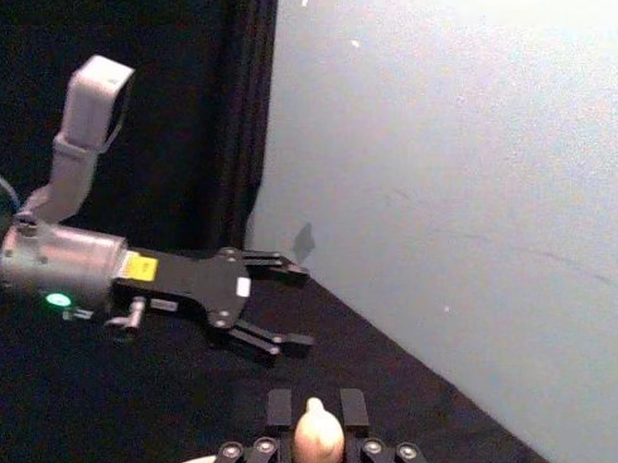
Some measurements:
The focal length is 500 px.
1. What depth would a depth sensor at the camera report for pixel (582,228) in cm? Roughly is fine.
45
2. Which is the more faraway one, pixel (162,385) or pixel (120,102)?
pixel (162,385)
3. Which of these two is further from the camera: pixel (443,173), pixel (550,144)?
pixel (443,173)
4. Depth of pixel (583,405) from the viewer in cm? Roughly is fine.
44
5. How far apart, point to point, are pixel (583,405) and pixel (365,57) in cm? Roughly is fine.
52
6. Let me know the depth of pixel (365,57). Use cm. Roughly is fine.
73
7. Please give distance of pixel (550,144) from pixel (443,173). Use cm. Roughly is fine.
14
8. What is the Euclidean distance between pixel (120,102) and pixel (162,385) in cm? Roughly is fine.
29
